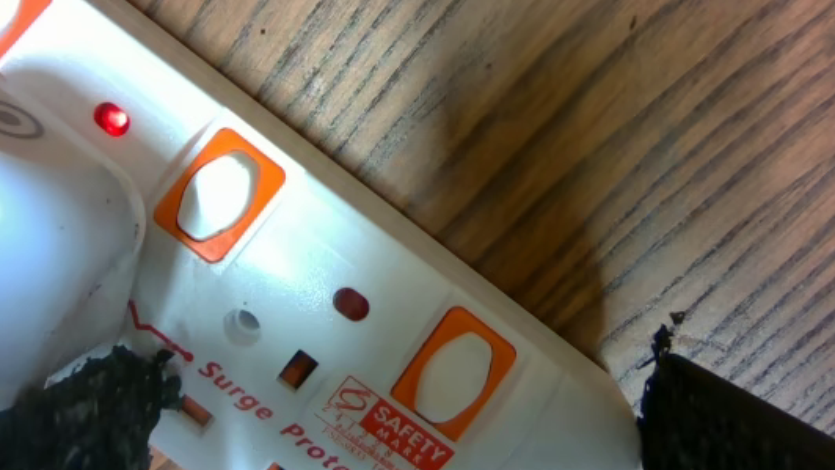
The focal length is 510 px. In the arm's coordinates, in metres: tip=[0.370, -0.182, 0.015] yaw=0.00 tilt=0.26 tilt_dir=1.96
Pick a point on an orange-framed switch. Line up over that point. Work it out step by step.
Orange-framed switch: pixel (459, 329)
Going straight down, the gripper lands at: (402, 382)
Error right in the picture ~ 0.010 m
Error up in the picture ~ 0.010 m
Picture right, in the arm's axes = (cos(yaw), sin(yaw)) = (cos(0.00), sin(0.00)) = (1.000, 0.000)
Picture up, in the arm's axes = (-sin(yaw), cos(yaw)) = (0.000, 1.000)
Move = error right * picture right + error up * picture up = 0.010 * (1.000, 0.000) + 0.010 * (0.000, 1.000) = (0.010, 0.010) m
New position = tip + move = (0.370, -0.182) + (0.010, 0.010) = (0.380, -0.172) m
Distance to move = sqrt(0.010**2 + 0.010**2) = 0.014 m
Lined up already (within 0.02 m)? 0.014 < 0.02, so yes
